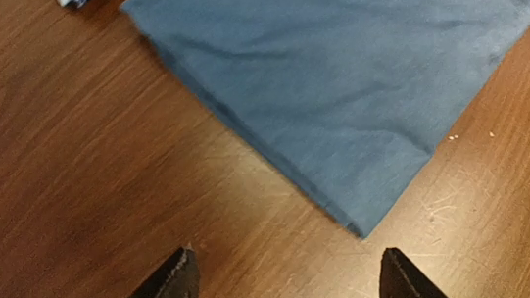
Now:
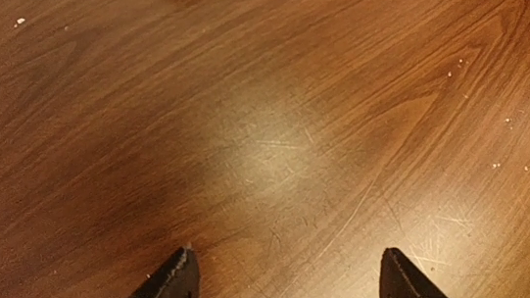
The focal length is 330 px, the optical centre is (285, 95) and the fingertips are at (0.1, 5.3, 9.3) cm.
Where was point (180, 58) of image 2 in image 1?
[96, 86]
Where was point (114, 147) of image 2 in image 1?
[48, 184]
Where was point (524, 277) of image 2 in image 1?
[508, 253]
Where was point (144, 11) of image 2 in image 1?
[59, 46]
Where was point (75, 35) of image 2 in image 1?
[5, 83]
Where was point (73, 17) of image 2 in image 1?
[1, 65]
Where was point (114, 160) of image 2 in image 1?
[50, 196]
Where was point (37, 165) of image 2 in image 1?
out of view
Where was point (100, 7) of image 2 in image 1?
[22, 51]
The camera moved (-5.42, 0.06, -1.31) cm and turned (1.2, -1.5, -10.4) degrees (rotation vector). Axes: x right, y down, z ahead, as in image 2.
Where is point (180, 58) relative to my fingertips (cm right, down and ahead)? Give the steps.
Match in image 1: (96, 86)
Lens distortion: too large to triangulate
Estimated depth: about 23.2 cm
Right of the camera: about -7.7 cm
Down from the camera: about -2.7 cm
From the fingertips = (right, down, depth) - fingertips = (-7.7, -2.7, 23.2) - (0.1, 5.3, 9.3) = (-7.8, -8.0, 13.9) cm
Between the fingers? no
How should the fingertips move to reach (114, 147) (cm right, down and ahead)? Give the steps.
Match in image 1: (48, 184)
Lens distortion: too large to triangulate
Estimated depth: about 20.3 cm
Right of the camera: about -11.7 cm
Down from the camera: about 3.6 cm
From the fingertips = (right, down, depth) - fingertips = (-11.7, 3.6, 20.3) - (0.1, 5.3, 9.3) = (-11.8, -1.7, 11.0) cm
Between the fingers? no
